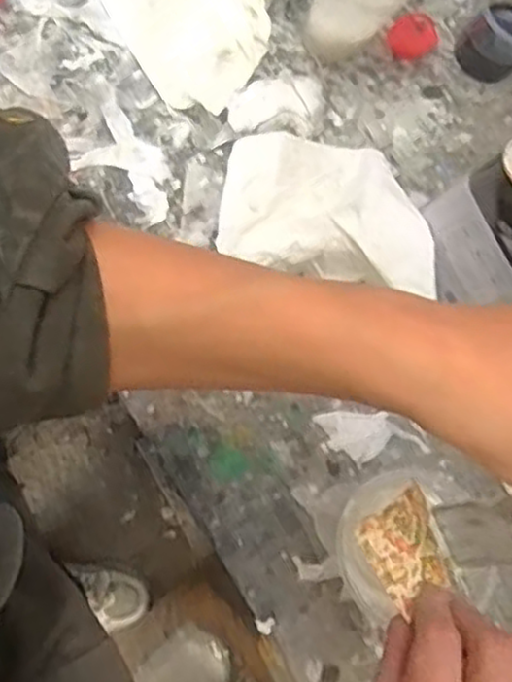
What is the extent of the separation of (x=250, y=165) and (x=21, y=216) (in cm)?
36.2

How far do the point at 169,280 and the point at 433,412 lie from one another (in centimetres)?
9.5

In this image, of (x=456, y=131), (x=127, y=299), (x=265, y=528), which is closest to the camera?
(x=127, y=299)

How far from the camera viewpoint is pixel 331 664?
0.575 m

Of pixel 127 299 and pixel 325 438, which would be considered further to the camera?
pixel 325 438

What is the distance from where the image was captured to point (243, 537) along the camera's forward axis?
1.890 ft

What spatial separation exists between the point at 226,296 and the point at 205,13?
0.434m

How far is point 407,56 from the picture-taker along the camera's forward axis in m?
0.642

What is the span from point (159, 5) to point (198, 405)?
0.347 m

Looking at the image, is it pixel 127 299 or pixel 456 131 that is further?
pixel 456 131

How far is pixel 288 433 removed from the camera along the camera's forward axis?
0.590 m

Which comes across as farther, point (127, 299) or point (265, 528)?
point (265, 528)

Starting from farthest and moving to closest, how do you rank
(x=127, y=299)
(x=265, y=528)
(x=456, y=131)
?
(x=456, y=131), (x=265, y=528), (x=127, y=299)

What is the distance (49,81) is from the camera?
0.586 metres

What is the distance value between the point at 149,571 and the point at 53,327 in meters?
1.209

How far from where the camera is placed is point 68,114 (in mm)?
584

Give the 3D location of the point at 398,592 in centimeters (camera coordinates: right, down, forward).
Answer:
(6.4, 11.6, 39.3)

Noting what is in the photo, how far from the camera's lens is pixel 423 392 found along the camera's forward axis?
0.825 feet

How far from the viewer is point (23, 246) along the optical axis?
0.723ft

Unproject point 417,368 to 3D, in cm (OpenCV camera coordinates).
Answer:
(4.9, 0.6, 24.8)

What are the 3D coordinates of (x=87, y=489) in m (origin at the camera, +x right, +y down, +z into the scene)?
(-0.328, 0.271, 1.387)

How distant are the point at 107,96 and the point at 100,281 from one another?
1.344 feet

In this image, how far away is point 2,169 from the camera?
0.234 meters
